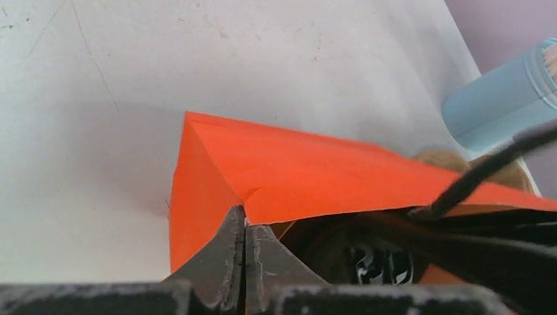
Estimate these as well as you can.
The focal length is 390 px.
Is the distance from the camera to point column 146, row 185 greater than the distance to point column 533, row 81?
no

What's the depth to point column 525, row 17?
around 733 mm

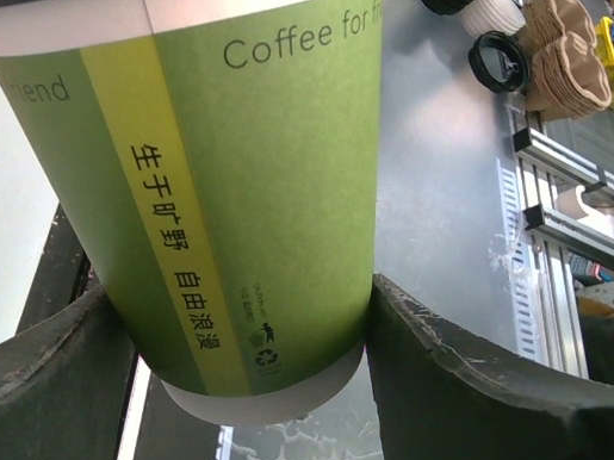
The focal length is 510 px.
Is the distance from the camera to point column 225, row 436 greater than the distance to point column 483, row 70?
no

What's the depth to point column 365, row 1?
around 77 mm

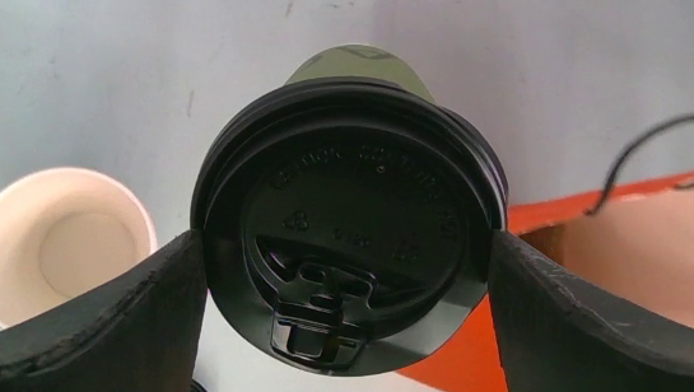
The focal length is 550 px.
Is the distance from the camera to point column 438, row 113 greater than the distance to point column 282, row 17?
no

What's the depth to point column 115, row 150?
around 477 mm

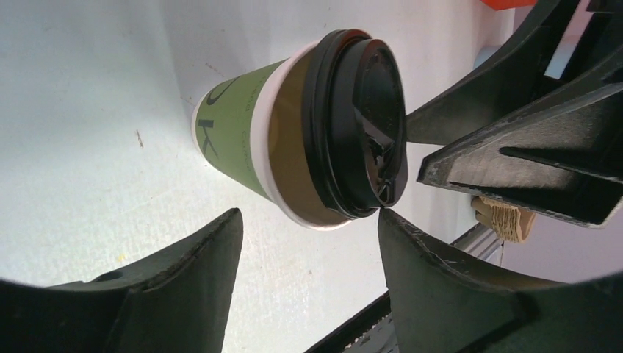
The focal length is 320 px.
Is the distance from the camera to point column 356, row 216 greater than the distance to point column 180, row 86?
no

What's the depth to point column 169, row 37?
around 192 mm

